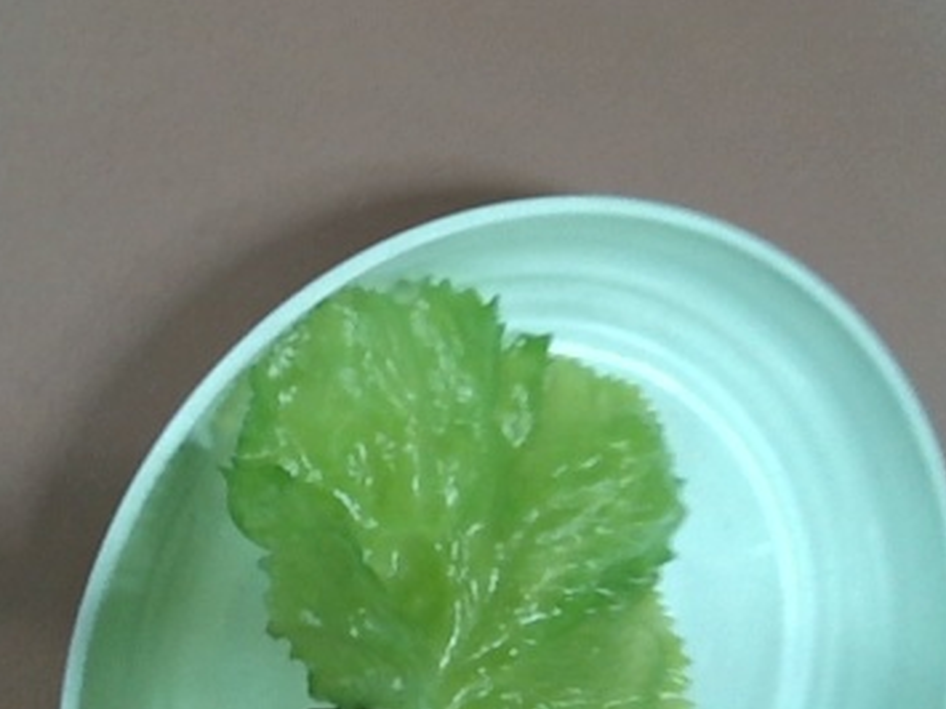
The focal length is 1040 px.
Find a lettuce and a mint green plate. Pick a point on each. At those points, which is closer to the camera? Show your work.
Lettuce: pixel (462, 571), depth ≈ 16.0 cm
Mint green plate: pixel (835, 545), depth ≈ 23.8 cm
Compare the depths: 16.0 < 23.8
Closer to the camera: lettuce
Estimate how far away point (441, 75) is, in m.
0.210
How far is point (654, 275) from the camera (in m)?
0.211
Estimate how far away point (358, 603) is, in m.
0.158
